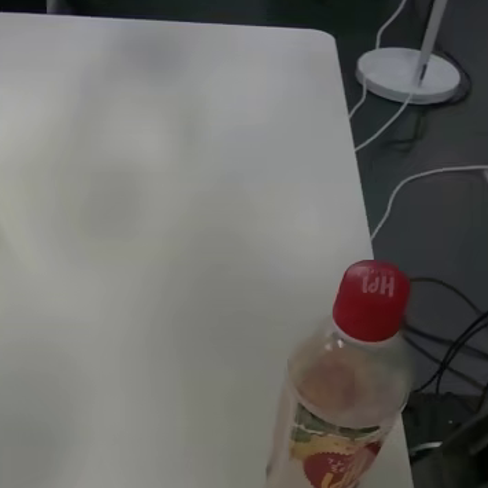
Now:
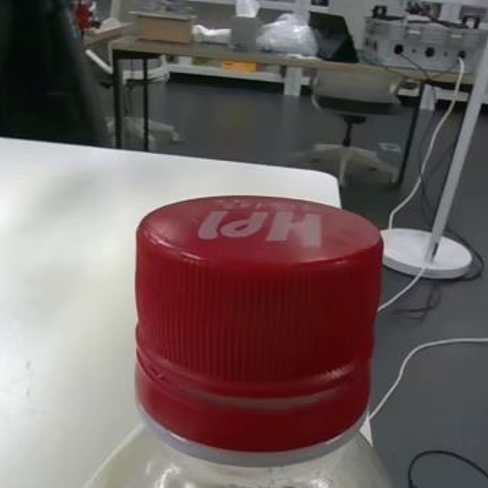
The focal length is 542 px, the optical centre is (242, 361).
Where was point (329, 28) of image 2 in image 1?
out of view
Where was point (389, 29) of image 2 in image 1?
out of view
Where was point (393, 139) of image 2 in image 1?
out of view
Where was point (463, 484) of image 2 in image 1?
[443, 305]
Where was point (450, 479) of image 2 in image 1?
[431, 301]
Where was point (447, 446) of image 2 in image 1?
[430, 272]
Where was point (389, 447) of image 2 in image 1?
hidden
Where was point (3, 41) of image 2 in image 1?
out of view
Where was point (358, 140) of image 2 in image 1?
out of view
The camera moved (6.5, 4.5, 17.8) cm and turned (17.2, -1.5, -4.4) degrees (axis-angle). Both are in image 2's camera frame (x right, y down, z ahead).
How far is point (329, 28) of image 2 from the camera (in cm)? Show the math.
Match in image 1: out of view, so can't triangulate
Estimated depth: about 253.4 cm
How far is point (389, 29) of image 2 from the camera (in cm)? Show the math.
Match in image 1: out of view, so can't triangulate
Estimated depth: about 235.3 cm
